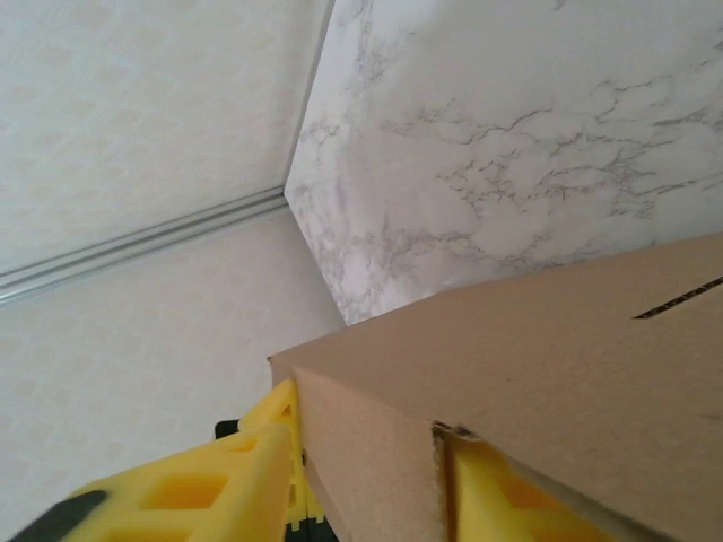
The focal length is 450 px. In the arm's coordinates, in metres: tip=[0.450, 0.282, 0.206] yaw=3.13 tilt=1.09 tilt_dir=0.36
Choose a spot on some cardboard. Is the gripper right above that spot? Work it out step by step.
Cardboard: at (571, 366)
Going straight down, the gripper lands at: (448, 401)
Gap right in the image ≈ 0.010 m
Gap up in the image ≈ 0.009 m
Image right, in the arm's axes = (cos(yaw), sin(yaw)) = (cos(3.13), sin(3.13)) = (-1.000, 0.012)
Image up, in the arm's axes = (-sin(yaw), cos(yaw)) = (-0.012, -1.000)
Move = gap right · image right + gap up · image up = 0.010 · (-1.000, 0.012) + 0.009 · (-0.012, -1.000) = (-0.010, -0.009) m
Goal = tip + move = (0.450, 0.282) + (-0.010, -0.009) = (0.440, 0.273) m
Length of the move = √((-0.010)² + (-0.009)²) = 0.013 m
Lined up (within 0.02 m)? 0.013 < 0.02, so yes
